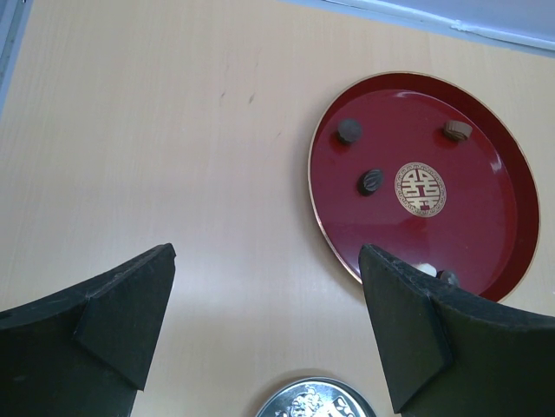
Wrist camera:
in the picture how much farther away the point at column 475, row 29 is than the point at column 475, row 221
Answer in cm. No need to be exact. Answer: 11 cm
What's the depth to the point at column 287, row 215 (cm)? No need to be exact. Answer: 37 cm
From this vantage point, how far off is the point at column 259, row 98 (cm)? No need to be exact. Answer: 40 cm
